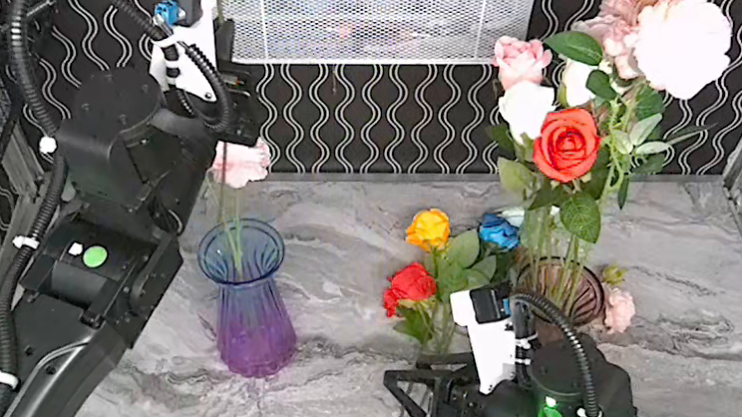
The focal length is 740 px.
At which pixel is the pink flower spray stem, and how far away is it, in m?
(581, 114), 0.635 m
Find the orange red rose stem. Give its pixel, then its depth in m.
(567, 143), 0.636 m
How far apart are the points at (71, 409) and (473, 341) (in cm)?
33.4
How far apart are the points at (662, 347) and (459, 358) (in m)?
0.455
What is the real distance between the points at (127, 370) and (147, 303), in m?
0.543
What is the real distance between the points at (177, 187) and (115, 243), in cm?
6.1
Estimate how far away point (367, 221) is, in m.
1.160
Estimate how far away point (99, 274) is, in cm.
47.9
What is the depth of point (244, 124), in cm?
58.4
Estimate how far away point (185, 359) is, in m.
1.013
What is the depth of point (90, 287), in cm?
47.5
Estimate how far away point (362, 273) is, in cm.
112.0
